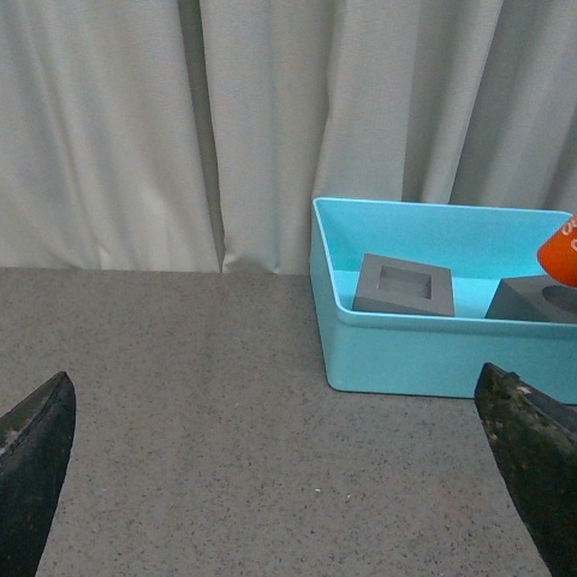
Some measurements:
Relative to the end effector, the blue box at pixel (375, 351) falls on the right.
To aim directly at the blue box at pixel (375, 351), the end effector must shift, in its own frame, down.
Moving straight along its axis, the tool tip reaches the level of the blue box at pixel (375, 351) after 26.5 cm.
